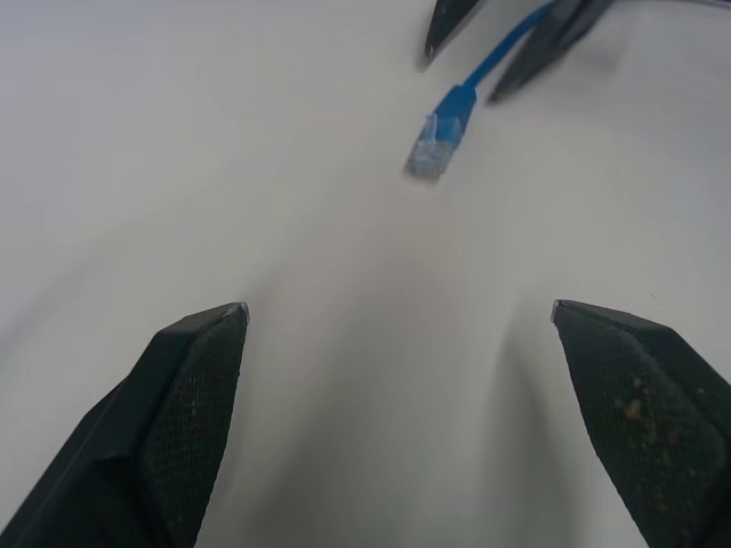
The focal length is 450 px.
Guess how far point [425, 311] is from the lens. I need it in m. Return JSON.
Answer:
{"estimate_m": 0.127}
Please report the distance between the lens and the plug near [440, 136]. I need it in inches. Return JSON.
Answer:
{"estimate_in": 6.1}
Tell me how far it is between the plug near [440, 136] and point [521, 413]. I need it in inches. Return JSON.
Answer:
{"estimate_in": 3.7}
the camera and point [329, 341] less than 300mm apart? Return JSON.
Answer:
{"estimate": true}
